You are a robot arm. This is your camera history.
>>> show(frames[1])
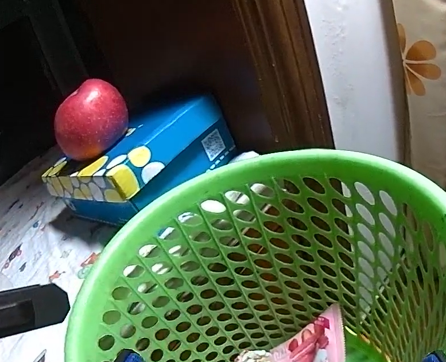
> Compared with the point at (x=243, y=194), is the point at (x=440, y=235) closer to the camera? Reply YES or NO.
YES
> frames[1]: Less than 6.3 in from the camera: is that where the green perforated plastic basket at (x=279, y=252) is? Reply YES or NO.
NO
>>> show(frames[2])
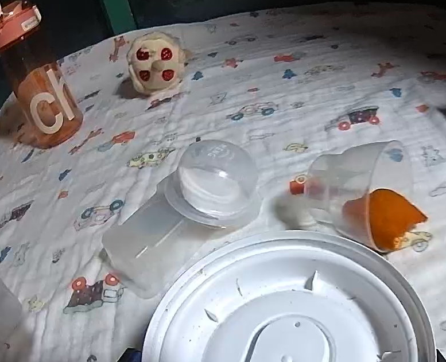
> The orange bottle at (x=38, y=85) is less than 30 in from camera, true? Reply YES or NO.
YES
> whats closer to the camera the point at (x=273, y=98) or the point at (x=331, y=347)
the point at (x=331, y=347)
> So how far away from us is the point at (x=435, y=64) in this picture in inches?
15.2 in
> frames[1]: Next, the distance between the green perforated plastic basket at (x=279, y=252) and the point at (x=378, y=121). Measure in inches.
14.9 in
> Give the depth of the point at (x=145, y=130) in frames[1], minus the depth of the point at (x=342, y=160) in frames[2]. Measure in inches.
7.4 in
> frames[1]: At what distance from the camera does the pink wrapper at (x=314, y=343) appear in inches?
13.1 in
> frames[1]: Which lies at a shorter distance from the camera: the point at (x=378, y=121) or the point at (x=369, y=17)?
the point at (x=369, y=17)
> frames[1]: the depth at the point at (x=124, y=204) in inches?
13.5 in
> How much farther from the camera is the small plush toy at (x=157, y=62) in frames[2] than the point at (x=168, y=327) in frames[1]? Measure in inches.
5.4 in
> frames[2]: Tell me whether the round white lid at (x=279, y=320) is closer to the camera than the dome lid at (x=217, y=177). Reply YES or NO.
YES
